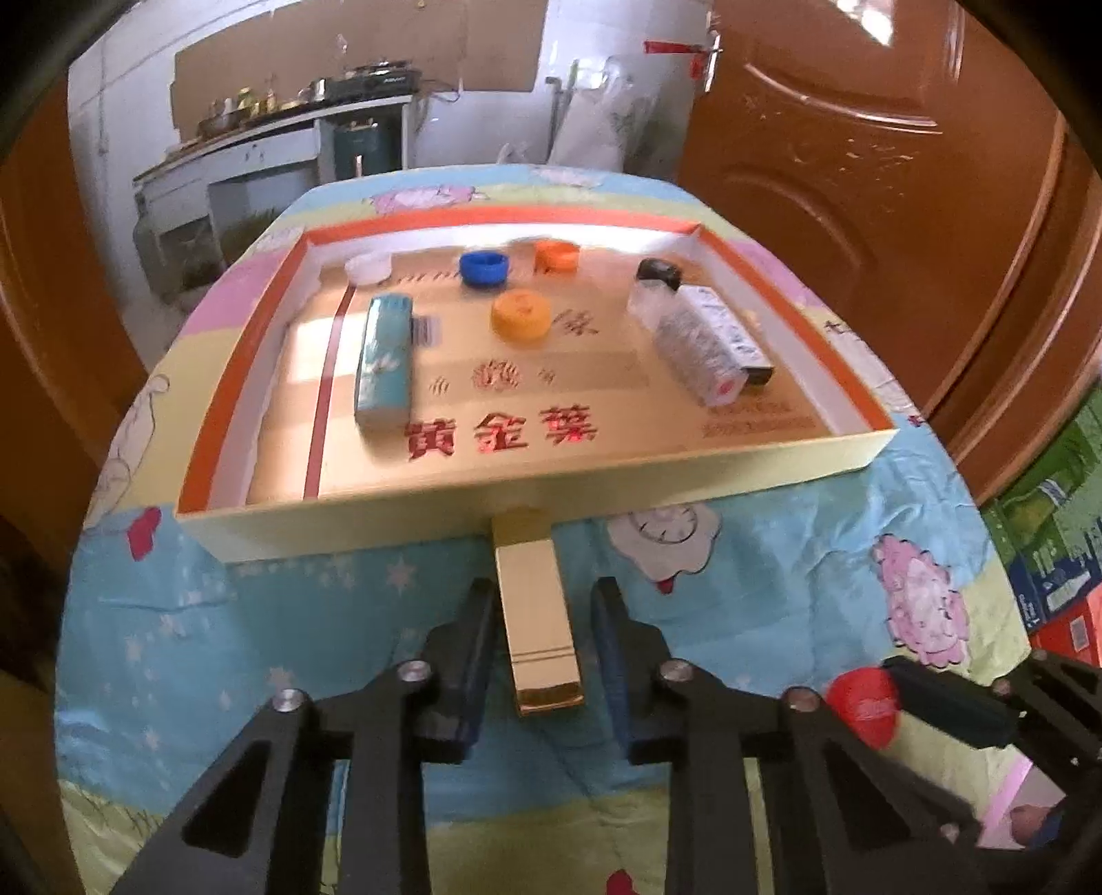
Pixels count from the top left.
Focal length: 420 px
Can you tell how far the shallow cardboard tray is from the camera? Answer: 12.3 centimeters
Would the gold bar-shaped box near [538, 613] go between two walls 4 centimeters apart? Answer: Yep
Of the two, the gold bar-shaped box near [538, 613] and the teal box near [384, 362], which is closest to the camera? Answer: The gold bar-shaped box
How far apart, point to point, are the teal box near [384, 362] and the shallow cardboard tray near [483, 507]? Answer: 8.6 centimeters
